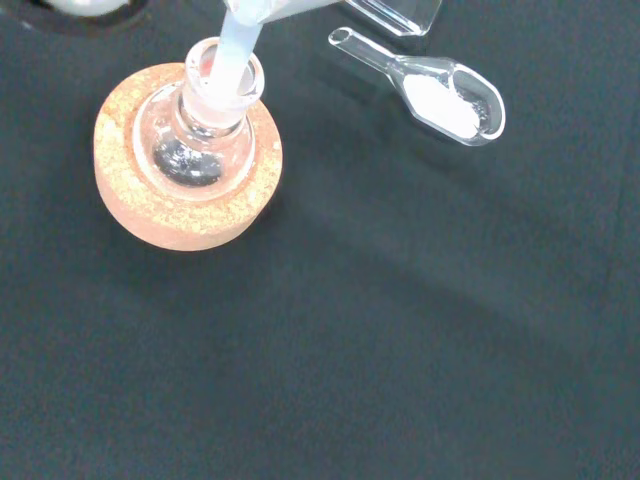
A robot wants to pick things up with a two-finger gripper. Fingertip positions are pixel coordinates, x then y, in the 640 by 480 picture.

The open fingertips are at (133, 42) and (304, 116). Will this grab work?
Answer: Yes

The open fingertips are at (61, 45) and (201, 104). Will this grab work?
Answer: No

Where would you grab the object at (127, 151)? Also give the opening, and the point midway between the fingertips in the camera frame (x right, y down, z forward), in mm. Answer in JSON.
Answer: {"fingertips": [[149, 59], [285, 117]], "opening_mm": 48, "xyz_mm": [-35, -52, 209]}

